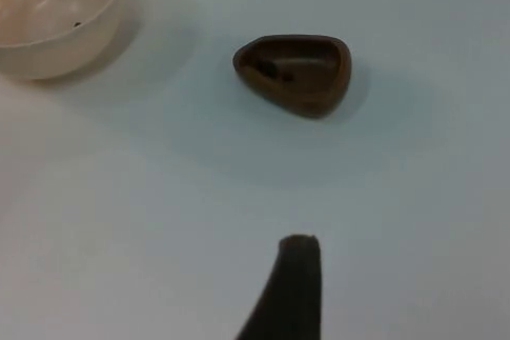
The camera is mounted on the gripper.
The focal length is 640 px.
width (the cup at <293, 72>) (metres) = 0.086
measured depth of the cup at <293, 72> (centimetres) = 51.8
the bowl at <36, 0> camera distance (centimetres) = 56.8
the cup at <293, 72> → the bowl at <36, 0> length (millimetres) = 240
